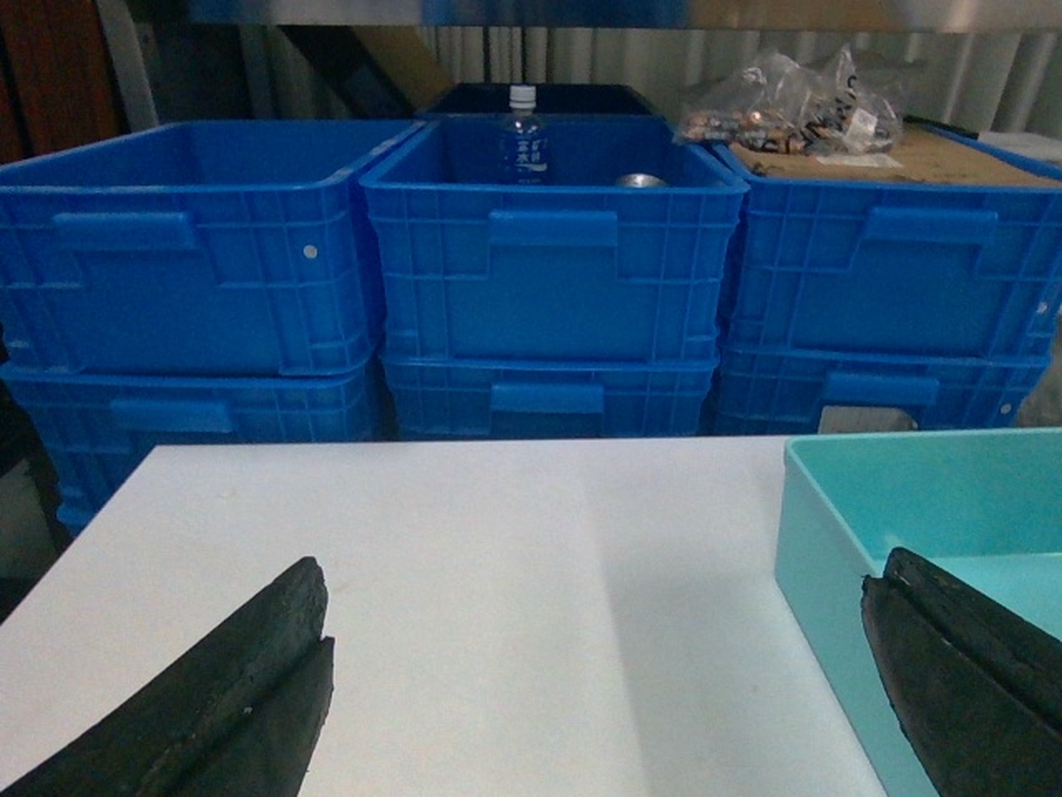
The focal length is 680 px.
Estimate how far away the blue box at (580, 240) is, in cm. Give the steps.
True span ≈ 28.8 cm
Edge pixels: (380, 240), (727, 240)
Apparent span = 727 - 380 = 347 px
Distance = focal length · true span / apparent span = 680 · 28.8 / 347 = 56.4 cm
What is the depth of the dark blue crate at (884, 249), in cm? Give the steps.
True span ≈ 15.8 cm
Edge pixels: (878, 352), (889, 183)
Apparent span = √((889 - 878)² + (352 - 183)²) = 169 px
Distance = focal length · true span / apparent span = 680 · 15.8 / 169 = 63.6 cm
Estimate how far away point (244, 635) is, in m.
0.080
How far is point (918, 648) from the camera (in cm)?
9.2
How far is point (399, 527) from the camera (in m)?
0.496
